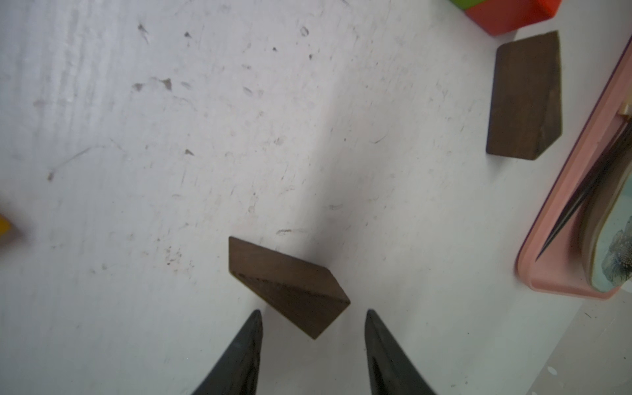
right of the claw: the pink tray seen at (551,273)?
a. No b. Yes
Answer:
b
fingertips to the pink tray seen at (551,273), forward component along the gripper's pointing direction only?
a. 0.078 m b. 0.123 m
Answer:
b
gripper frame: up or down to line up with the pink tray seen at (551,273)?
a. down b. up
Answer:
a
